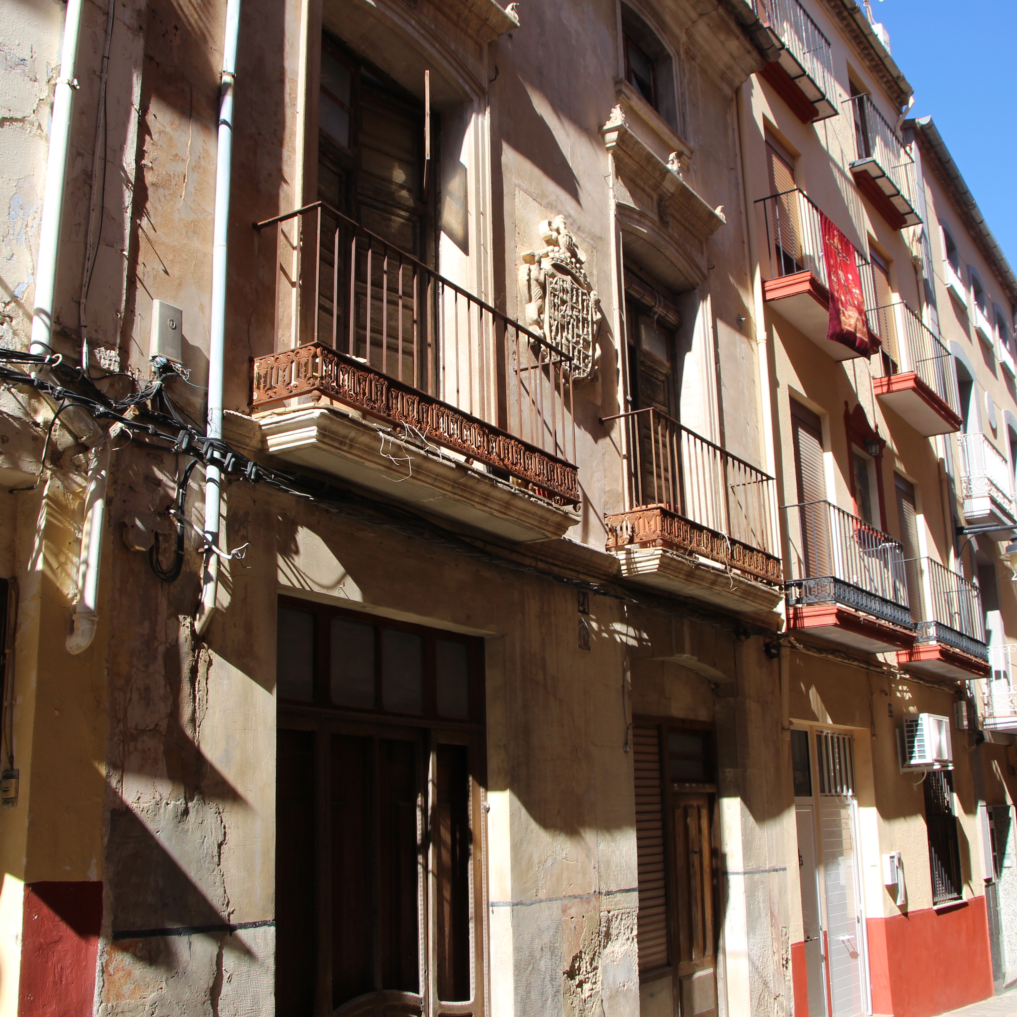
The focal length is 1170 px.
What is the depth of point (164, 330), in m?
5.246
